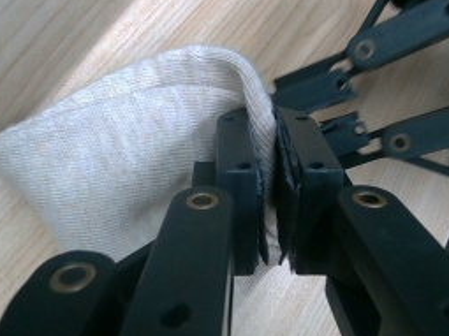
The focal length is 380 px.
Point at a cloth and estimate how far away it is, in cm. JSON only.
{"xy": [97, 159], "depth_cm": 9.9}
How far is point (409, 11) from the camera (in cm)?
10.4
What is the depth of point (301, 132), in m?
0.091
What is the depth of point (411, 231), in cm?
6.4
